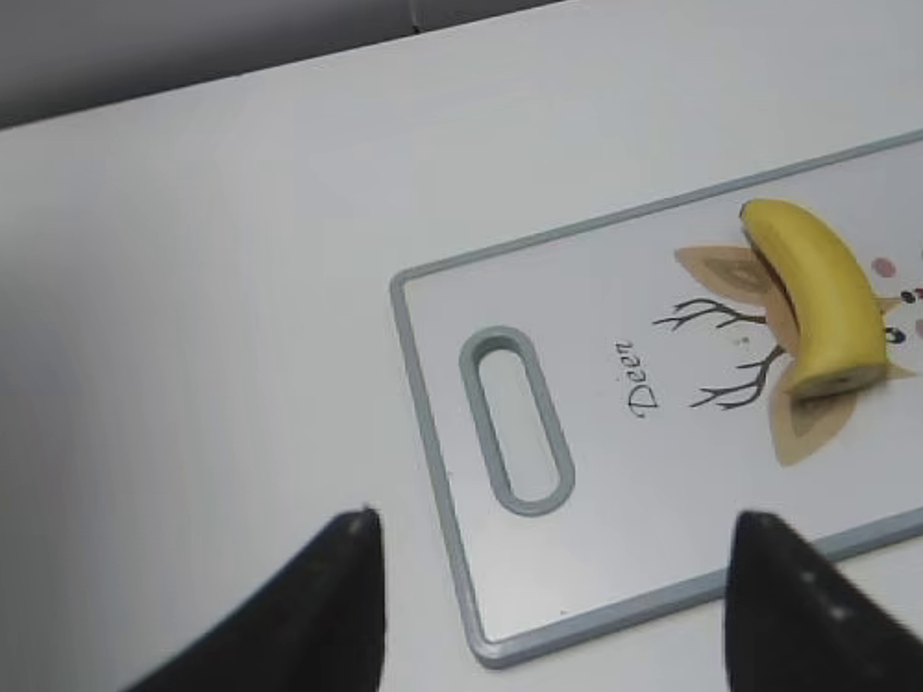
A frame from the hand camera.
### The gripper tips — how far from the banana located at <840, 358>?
32 centimetres

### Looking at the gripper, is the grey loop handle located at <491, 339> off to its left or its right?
left

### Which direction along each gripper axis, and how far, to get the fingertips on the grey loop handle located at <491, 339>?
3 centimetres to the left, 9 centimetres down and 33 centimetres forward

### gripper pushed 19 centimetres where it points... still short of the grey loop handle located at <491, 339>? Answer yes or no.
yes

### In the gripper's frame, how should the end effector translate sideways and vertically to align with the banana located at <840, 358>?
13 centimetres to the right and 8 centimetres down

